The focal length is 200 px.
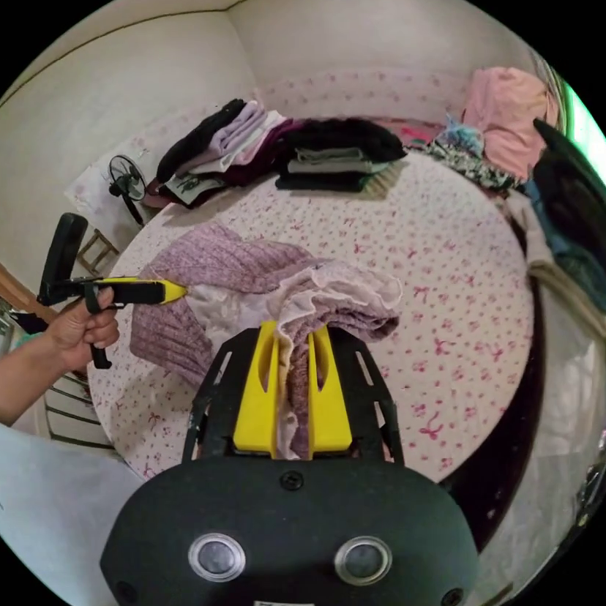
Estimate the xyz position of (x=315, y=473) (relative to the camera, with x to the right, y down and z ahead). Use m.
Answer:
(0.004, 0.044, 0.042)

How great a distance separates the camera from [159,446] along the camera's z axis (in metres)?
0.20

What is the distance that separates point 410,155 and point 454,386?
2.467 feet

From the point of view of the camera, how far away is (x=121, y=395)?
0.26 meters

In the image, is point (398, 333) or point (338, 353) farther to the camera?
point (398, 333)

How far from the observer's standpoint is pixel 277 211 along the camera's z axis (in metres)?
0.46

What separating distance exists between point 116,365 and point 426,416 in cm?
53.5

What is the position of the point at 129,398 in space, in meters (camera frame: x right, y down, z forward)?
(-0.306, 0.161, 0.253)

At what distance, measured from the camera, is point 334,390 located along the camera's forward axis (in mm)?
74

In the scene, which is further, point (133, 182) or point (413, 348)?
point (133, 182)

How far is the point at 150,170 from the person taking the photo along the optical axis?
49.57 inches

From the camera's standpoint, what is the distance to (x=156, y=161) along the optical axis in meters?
1.27

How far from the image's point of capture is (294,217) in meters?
0.43

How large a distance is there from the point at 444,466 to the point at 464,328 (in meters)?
0.17

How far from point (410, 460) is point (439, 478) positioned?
0.04 m

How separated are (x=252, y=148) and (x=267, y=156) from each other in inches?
2.34

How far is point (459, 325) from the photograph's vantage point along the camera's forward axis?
230 millimetres

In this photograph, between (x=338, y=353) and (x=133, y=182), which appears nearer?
(x=338, y=353)

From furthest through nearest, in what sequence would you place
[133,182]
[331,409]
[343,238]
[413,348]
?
[133,182], [343,238], [413,348], [331,409]

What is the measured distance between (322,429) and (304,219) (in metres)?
0.42

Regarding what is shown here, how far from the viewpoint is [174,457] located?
0.627ft

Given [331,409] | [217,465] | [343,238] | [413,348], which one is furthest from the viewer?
[343,238]

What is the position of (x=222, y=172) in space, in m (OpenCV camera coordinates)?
(-0.243, -0.414, 0.544)
